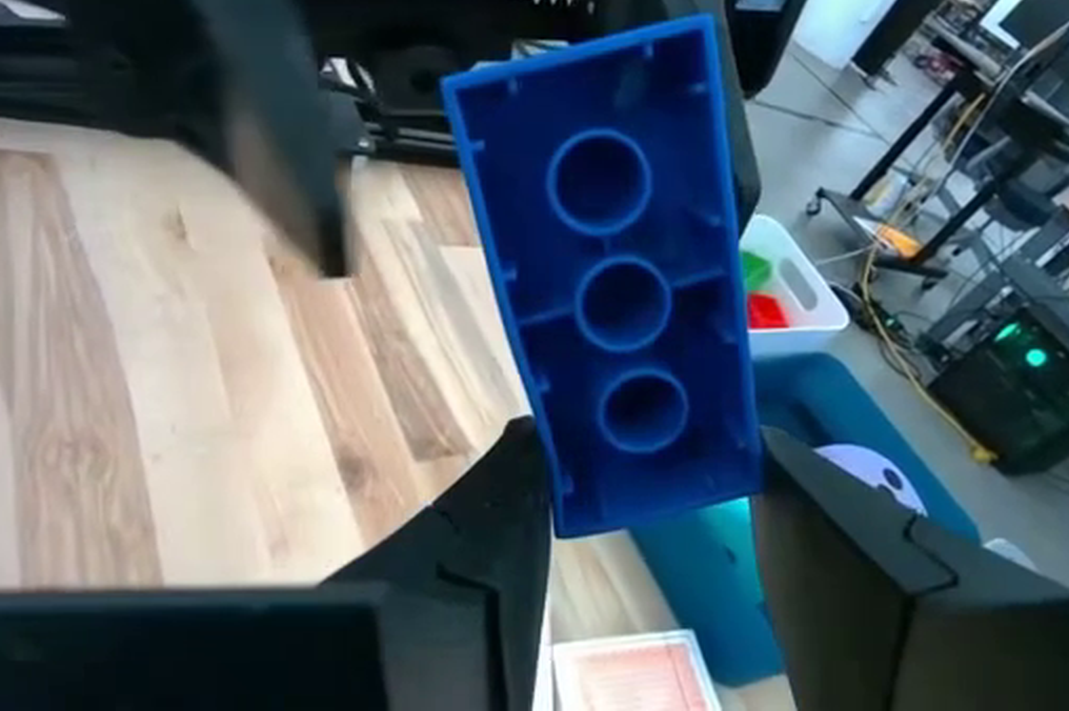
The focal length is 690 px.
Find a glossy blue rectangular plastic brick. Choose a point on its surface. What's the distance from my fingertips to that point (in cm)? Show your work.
Where the fingertips would meet: pixel (654, 451), depth: about 10.9 cm
Glossy blue rectangular plastic brick: pixel (590, 129), depth: about 8.2 cm
Ahead = object depth - fingertip depth = 8.2 - 10.9 = -2.7 cm
Right of the fingertips: about -1.0 cm
Down from the fingertips: about -4.3 cm
Distance = sqrt(ahead^2 + right^2 + down^2) = sqrt((-2.7)^2 + (-1.0)^2 + (-4.3)^2) = 5.2 cm
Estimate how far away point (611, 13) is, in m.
0.14
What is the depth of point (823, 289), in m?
0.58
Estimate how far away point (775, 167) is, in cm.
380.5
